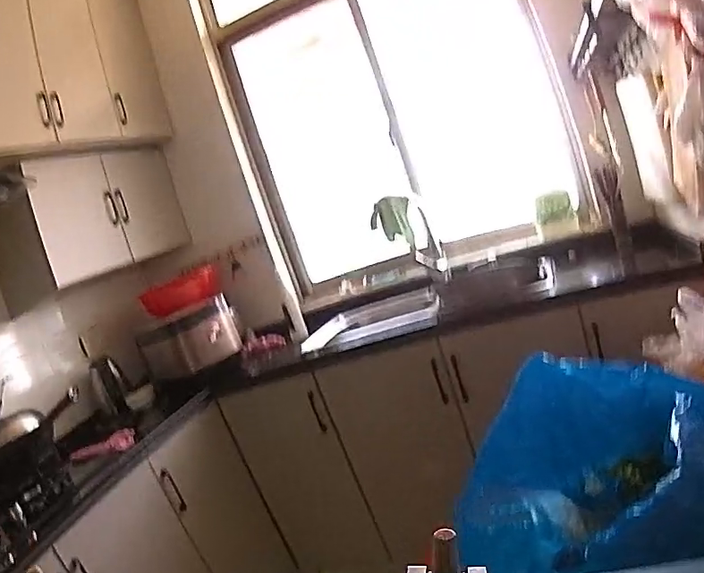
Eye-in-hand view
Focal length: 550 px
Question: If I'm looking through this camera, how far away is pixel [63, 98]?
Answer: 158 centimetres

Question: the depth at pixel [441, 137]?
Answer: 192 centimetres

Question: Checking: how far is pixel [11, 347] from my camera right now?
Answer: 159 centimetres

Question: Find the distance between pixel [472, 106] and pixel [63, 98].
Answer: 138 centimetres

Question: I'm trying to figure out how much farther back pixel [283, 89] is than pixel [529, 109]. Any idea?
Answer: 29 centimetres

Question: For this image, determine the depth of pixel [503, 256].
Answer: 183 centimetres

